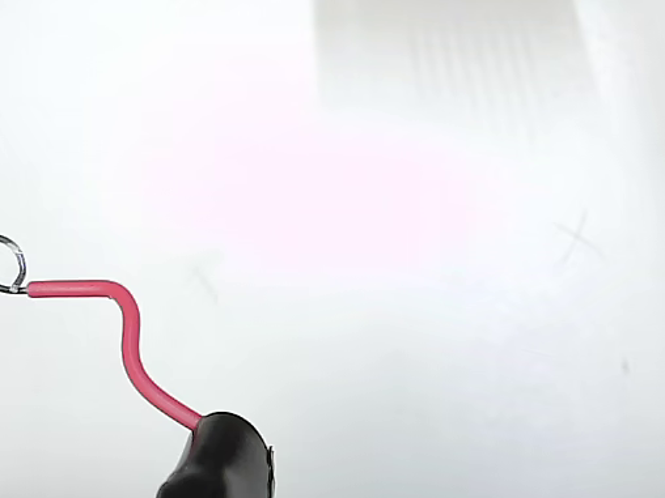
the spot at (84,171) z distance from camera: 26 centimetres.
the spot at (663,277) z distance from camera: 24 centimetres.
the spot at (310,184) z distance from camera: 26 centimetres.
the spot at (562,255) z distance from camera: 25 centimetres.
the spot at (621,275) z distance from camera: 24 centimetres.
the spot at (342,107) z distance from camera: 27 centimetres.
